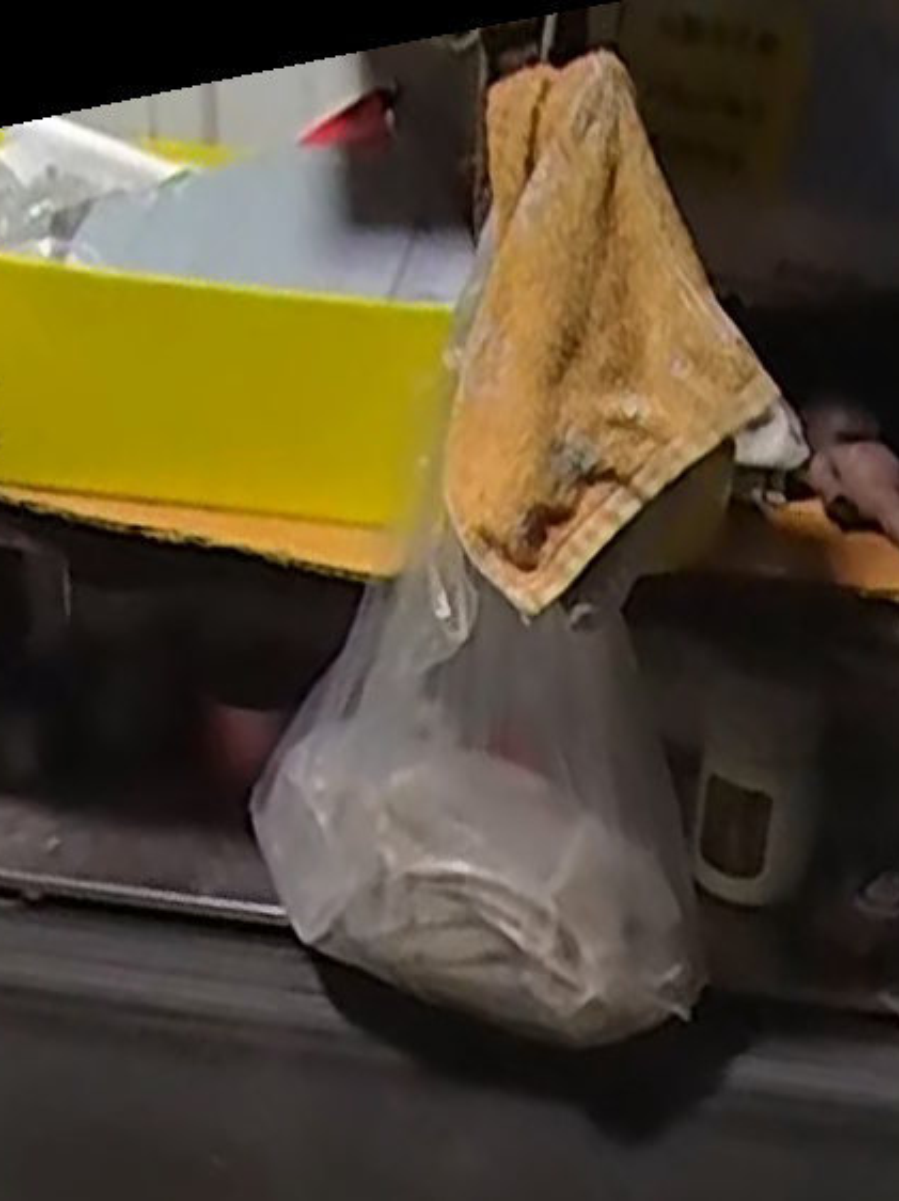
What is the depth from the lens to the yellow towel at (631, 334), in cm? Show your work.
Edges: (538, 65), (538, 613)
Actual size parallel to the image plane: about 23.1 cm
Size in the image = 613 - 65 = 548 px
Focal length: about 1600 px
Distance from the camera = focal length * actual size / size in the image = 1600 * 23.1 / 548 = 67.4 cm
